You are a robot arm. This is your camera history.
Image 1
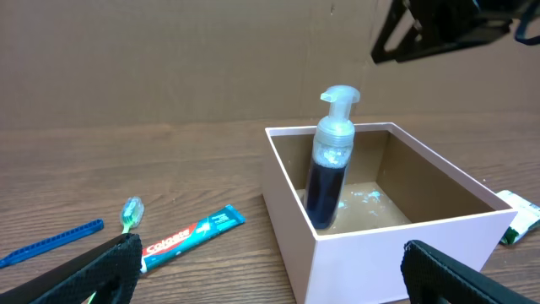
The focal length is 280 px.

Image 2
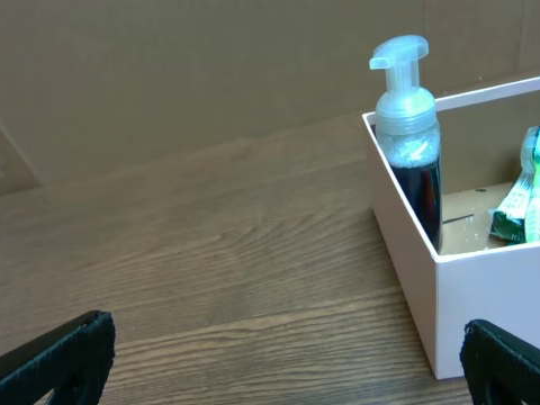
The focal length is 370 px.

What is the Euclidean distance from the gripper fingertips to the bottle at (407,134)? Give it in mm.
198
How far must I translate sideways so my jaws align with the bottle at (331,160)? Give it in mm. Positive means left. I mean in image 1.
-65
